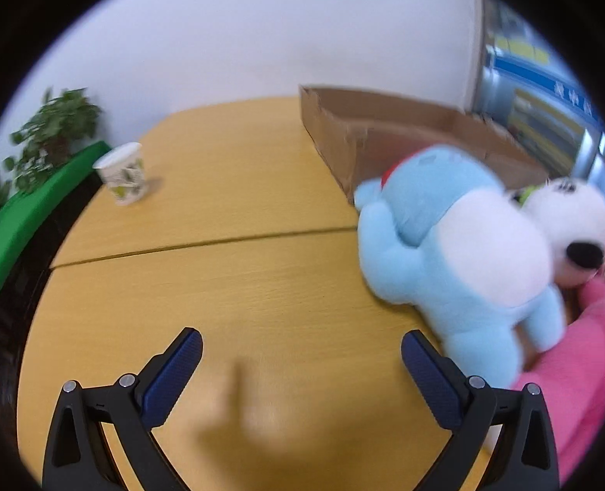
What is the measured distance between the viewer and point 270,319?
0.16 m

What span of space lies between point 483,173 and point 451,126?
0.52 m

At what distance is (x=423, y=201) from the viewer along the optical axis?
144 mm

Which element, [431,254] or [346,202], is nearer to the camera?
[431,254]

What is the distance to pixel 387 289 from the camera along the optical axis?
149mm

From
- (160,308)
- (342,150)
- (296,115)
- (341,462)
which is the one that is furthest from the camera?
(296,115)

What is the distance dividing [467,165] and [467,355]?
0.421ft

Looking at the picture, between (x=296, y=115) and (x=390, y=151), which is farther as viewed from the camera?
(x=296, y=115)

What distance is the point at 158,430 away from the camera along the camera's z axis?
9.6 cm

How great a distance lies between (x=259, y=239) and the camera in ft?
0.70

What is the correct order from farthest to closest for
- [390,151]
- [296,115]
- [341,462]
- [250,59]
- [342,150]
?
[250,59] → [296,115] → [342,150] → [390,151] → [341,462]

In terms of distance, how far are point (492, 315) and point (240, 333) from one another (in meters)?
0.16

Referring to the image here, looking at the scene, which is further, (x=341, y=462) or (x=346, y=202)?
(x=346, y=202)

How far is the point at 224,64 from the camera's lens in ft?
2.16

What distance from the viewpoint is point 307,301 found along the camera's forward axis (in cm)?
17.0

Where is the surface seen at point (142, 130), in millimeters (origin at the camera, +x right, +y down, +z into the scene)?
(-679, -504, 770)

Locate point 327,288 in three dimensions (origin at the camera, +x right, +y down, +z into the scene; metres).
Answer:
(0.019, 0.032, 0.179)

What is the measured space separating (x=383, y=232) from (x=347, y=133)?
113 millimetres

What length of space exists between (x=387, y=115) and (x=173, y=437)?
2.020 ft

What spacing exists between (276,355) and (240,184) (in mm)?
211

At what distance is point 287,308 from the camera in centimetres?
16.6

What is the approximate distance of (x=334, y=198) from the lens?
0.26m

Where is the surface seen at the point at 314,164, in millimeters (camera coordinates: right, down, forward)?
(16, -112, 317)
